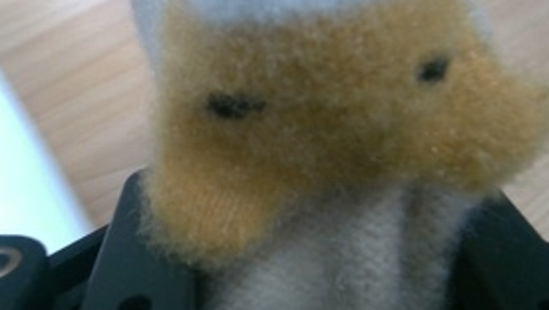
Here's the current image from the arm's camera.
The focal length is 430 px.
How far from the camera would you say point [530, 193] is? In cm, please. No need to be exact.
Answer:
26 centimetres.
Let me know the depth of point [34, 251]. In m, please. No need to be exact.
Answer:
0.07 metres.
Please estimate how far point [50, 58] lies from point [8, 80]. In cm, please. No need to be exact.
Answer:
3 centimetres.
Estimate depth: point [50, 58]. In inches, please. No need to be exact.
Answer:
10 inches.
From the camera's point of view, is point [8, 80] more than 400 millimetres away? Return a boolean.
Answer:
False
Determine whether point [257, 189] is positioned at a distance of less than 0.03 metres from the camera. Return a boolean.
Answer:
False
